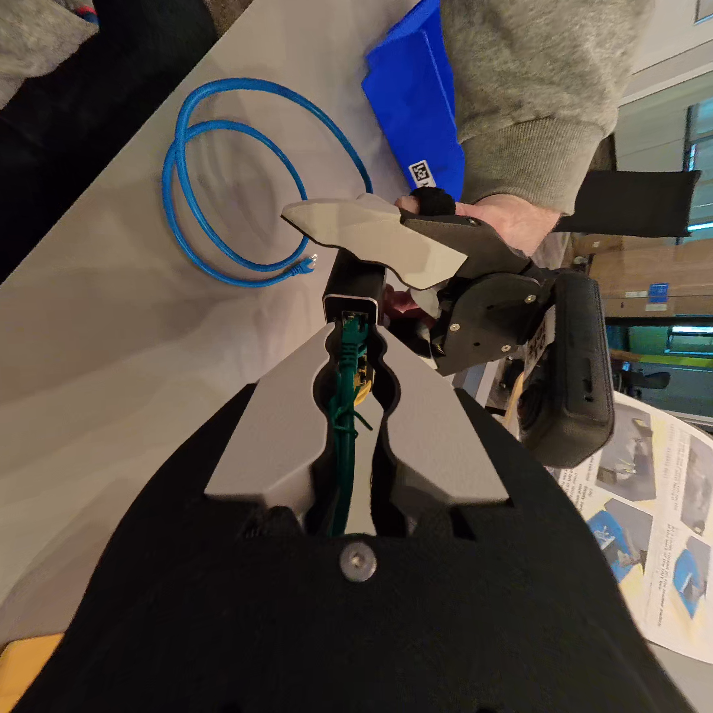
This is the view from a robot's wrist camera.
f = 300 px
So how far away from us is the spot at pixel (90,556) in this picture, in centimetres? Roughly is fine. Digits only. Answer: 24
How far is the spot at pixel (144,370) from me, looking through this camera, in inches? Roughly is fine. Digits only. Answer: 10
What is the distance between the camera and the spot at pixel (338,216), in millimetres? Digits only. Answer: 139
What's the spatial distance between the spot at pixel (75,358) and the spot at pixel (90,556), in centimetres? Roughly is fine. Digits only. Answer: 16
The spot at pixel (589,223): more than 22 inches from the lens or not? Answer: Yes
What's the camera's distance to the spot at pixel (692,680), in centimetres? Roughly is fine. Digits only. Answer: 261
